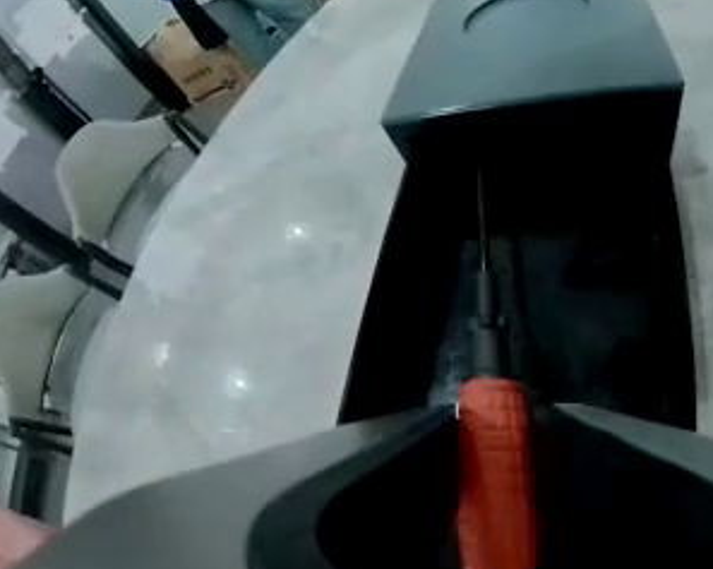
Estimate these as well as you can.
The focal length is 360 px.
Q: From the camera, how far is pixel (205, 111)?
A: Approximately 3.046 m.
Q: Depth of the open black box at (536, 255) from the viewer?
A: Approximately 0.178 m.
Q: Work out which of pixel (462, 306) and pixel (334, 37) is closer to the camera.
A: Pixel (462, 306).
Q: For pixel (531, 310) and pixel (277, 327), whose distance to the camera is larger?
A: Pixel (277, 327).
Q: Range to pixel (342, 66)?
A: Approximately 0.401 m.
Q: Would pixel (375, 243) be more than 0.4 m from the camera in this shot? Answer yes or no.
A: No.
